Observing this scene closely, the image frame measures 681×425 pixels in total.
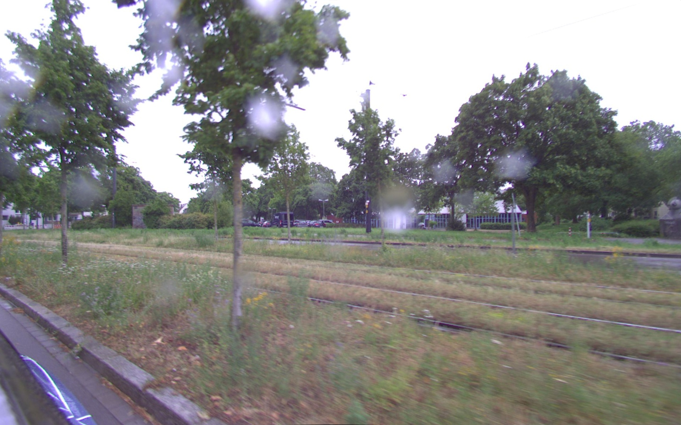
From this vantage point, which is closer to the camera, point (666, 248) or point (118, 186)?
point (666, 248)

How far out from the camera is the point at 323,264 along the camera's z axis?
11967mm

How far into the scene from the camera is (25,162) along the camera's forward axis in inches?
517

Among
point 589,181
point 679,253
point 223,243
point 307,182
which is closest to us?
point 679,253

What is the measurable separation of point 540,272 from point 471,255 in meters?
2.24

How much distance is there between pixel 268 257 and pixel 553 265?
10187mm

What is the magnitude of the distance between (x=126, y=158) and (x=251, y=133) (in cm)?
738

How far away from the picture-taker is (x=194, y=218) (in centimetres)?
4017

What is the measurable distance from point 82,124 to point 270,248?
9.12m

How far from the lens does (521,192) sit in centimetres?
3106

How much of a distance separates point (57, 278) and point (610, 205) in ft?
170

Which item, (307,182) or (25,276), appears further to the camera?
(307,182)

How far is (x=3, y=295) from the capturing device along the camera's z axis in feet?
22.3

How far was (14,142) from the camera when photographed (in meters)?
12.9

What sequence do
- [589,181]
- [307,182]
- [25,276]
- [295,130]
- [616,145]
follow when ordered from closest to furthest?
[295,130] → [25,276] → [307,182] → [589,181] → [616,145]

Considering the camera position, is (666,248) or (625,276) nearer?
(625,276)

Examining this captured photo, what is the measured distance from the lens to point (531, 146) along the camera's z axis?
2333 cm

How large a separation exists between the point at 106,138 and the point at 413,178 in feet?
136

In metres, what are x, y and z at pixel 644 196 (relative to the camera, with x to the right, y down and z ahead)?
(36.97, -1.78, 42.32)

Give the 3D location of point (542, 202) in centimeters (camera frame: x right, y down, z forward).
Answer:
(1889, -79, 3227)

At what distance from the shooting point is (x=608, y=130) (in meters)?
24.0

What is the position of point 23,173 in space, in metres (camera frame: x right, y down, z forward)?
(-11.52, -1.35, 13.09)

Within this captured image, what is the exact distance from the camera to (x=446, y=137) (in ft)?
109
